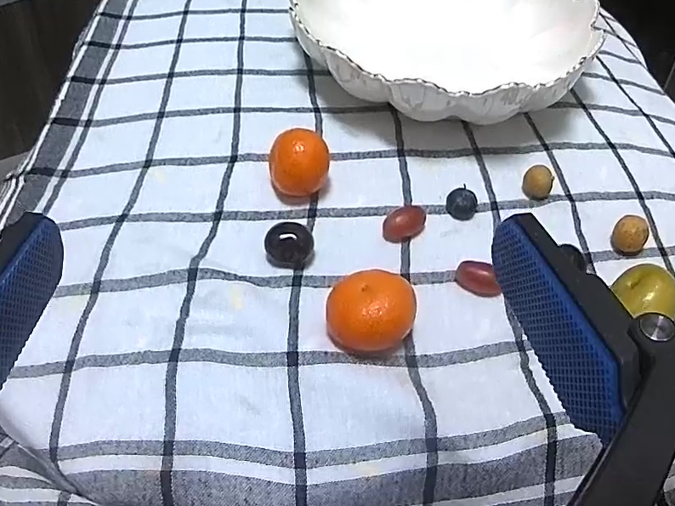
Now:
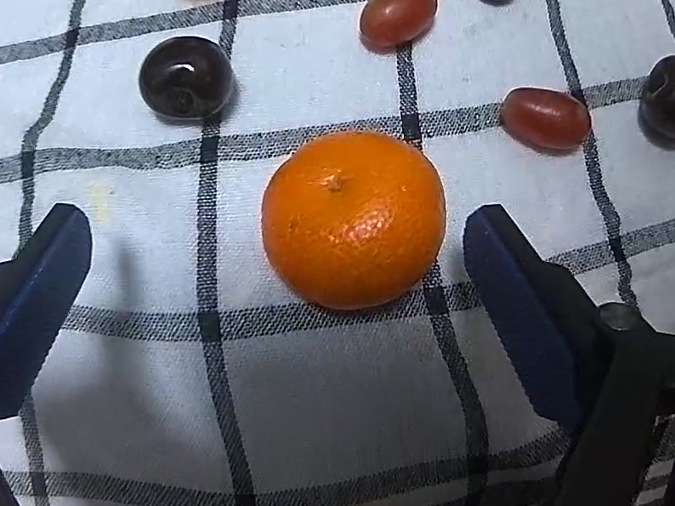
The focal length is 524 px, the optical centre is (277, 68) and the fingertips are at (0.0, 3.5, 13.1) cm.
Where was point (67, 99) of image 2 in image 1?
[215, 246]
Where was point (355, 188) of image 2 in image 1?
[374, 289]
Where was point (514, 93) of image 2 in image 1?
[463, 263]
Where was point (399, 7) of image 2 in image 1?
[405, 218]
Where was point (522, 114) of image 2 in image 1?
[467, 273]
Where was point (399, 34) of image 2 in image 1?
[403, 232]
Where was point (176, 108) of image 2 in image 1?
[283, 257]
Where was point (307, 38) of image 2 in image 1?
[353, 232]
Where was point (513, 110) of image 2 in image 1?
[462, 272]
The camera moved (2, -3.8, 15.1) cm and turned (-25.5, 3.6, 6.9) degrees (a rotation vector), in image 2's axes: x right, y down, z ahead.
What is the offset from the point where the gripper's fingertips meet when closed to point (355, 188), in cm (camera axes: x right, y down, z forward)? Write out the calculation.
Same point in image 1: (374, 289)
Lens distortion: too large to triangulate
Estimated depth ≈ 11.7 cm
Right of the camera = (x − centre x) × depth ÷ focal length = (355 − 277) × 11.7 ÷ 524 = 1.7 cm
Down from the camera = (y − centre y) × depth ÷ focal length = (188 − 68) × 11.7 ÷ 524 = 2.7 cm
Offset = (right, down, depth) − fingertips = (1.7, 2.7, 11.7) − (0.0, 3.5, 13.1) = (1.7, -0.8, -1.4) cm
Between the fingers? maybe
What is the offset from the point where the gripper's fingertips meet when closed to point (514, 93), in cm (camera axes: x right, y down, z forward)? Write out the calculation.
Same point in image 1: (463, 263)
Lens distortion: too large to triangulate
Estimated depth ≈ 15.3 cm
Right of the camera ≈ 7.5 cm
Down from the camera ≈ 0.8 cm
Offset = (right, down, depth) − fingertips = (7.5, 0.8, 15.3) − (0.0, 3.5, 13.1) = (7.5, -2.7, 2.2) cm
Between the fingers? no
